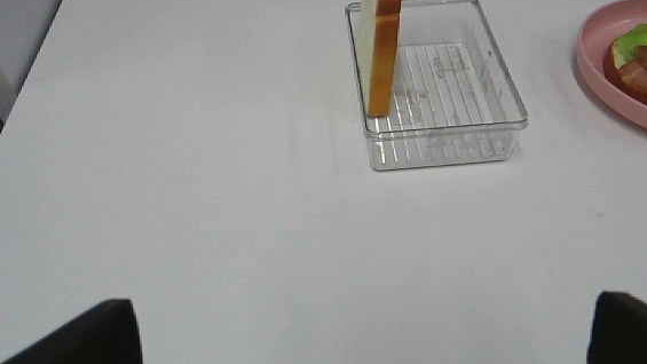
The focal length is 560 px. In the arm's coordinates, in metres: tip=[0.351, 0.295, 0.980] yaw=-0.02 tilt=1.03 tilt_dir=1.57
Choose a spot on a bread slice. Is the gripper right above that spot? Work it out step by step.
Bread slice: at (378, 33)
Where the gripper would land: below the picture
Gap right in the picture ≈ 0.011 m
Gap up in the picture ≈ 0.334 m
Picture right, in the arm's axes = (cos(yaw), sin(yaw)) = (cos(-0.02), sin(-0.02)) = (1.000, -0.020)
Picture up, in the arm's axes = (-sin(yaw), cos(yaw)) = (0.020, 1.000)
Move = gap right * picture right + gap up * picture up = 0.011 * (1.000, -0.020) + 0.334 * (0.020, 1.000) = (0.018, 0.334) m
Target = tip + move = (0.351, 0.295) + (0.018, 0.334) = (0.369, 0.629) m
Distance to move = sqrt(0.018^2 + 0.334^2) = 0.334 m
Lined up (within 0.02 m)? 0.334 >= 0.02, so no
